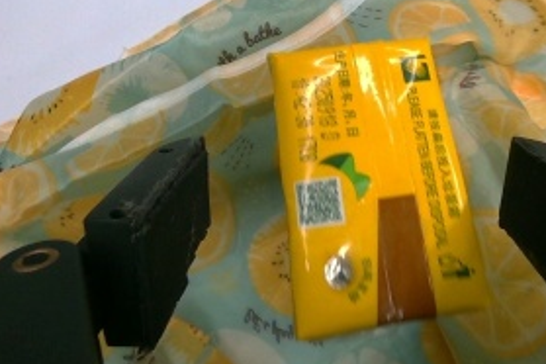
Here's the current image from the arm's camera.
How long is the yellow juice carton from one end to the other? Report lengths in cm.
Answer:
6.1
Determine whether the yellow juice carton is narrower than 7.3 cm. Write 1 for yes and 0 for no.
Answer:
1
